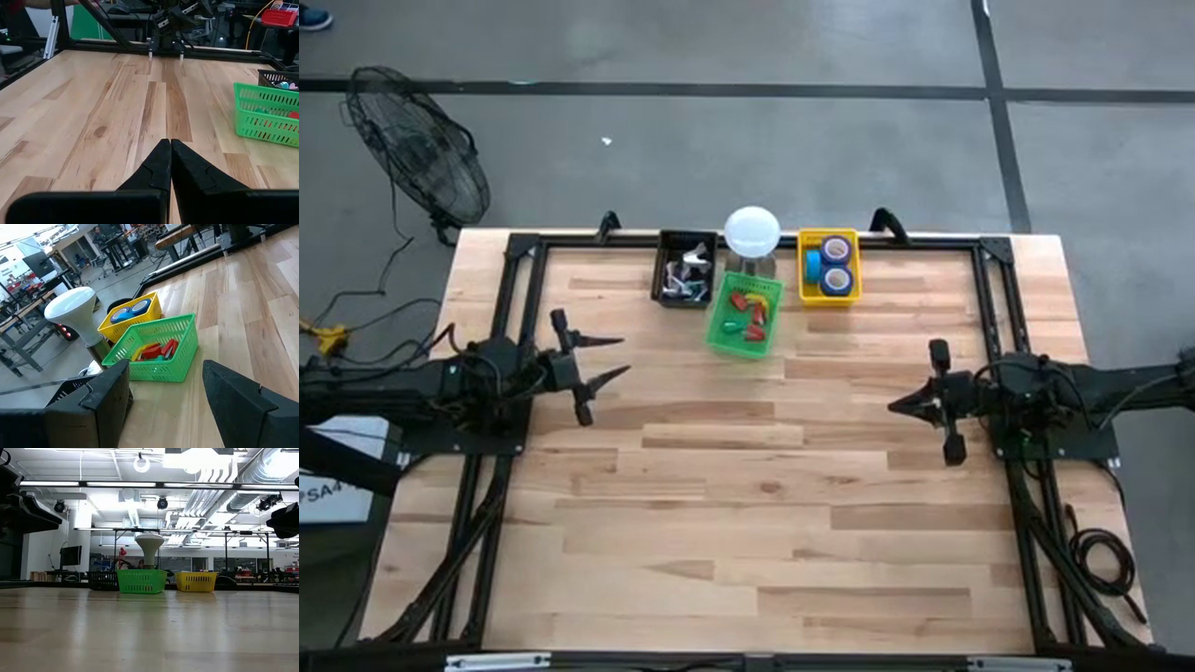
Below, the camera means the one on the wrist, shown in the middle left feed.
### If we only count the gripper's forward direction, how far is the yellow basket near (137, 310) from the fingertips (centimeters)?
40.1 centimeters.

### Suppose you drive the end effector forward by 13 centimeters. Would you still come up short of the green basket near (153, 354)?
Yes.

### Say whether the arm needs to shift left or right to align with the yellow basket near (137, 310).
Left.

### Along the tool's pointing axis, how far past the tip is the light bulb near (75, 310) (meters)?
0.221 meters.

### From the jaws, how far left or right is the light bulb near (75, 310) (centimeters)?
Left 13.2 centimeters.

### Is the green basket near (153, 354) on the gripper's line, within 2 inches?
No.

